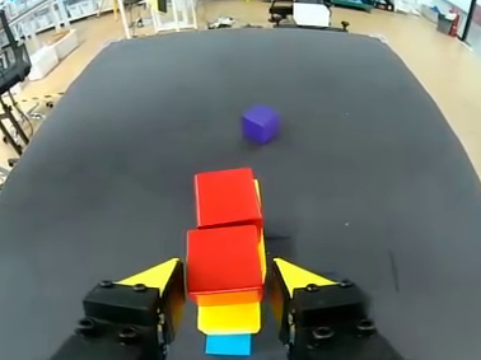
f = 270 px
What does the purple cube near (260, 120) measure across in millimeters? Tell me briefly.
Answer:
Maybe 43 millimetres.
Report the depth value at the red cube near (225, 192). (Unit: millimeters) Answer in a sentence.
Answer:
Its depth is about 128 millimetres.
